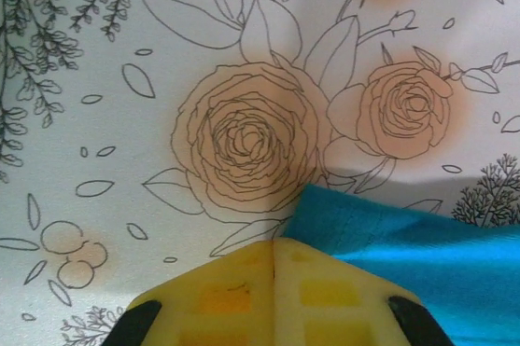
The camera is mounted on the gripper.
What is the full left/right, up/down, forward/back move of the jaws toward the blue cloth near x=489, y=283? 0.061 m to the right, 0.013 m down and 0.003 m forward from the fingertips.
